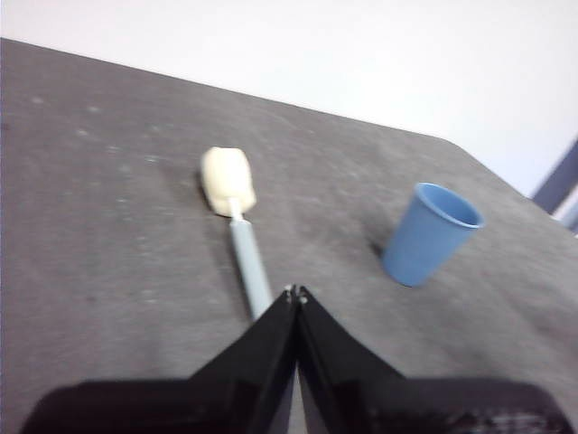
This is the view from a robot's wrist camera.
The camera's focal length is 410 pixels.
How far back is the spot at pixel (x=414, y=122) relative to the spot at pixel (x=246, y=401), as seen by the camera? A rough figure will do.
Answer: 1033mm.
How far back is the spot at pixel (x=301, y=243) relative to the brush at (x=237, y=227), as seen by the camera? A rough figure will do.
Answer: 71mm.
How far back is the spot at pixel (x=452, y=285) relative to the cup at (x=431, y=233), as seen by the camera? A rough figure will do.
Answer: 93mm.
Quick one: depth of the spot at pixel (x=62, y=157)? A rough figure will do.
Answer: 443mm.
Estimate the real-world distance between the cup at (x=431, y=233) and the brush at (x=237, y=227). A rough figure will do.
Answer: 213mm.
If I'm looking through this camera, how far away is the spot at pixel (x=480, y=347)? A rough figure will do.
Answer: 458mm.
